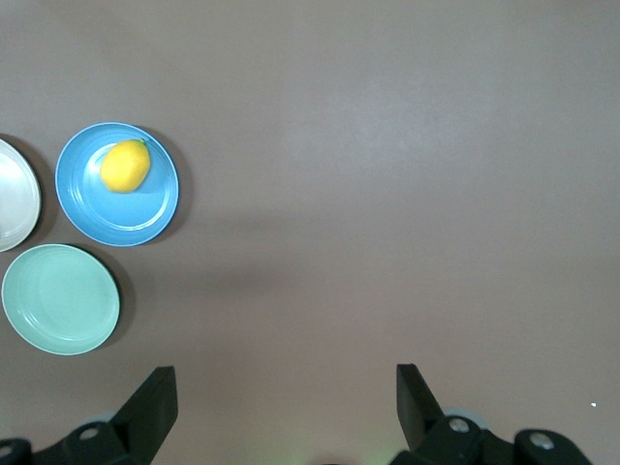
Guess how far pixel [467, 322] is from the lens. [inches]
=> 25.8 in
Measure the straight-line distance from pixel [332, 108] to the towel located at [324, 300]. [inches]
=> towel not visible
How far is the blue plate located at [146, 207] from pixel [63, 436] (inches)?
=> 19.2 in
Estimate how far from the lens pixel [395, 251] is. [inches]
=> 25.0 in
